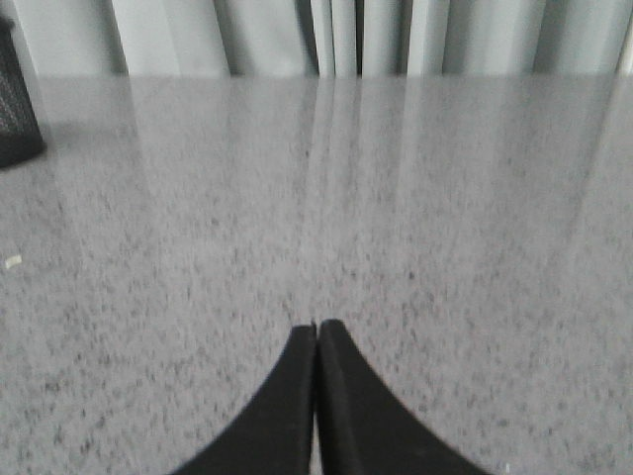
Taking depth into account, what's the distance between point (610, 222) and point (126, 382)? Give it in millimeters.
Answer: approx. 282 mm
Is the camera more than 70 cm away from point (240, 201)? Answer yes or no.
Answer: no
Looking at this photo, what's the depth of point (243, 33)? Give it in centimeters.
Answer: approx. 63.4 cm
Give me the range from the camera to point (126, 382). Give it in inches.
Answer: approx. 7.6 in
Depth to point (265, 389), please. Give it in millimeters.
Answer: approx. 84 mm
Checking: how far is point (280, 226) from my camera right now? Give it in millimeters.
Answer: approx. 296 mm
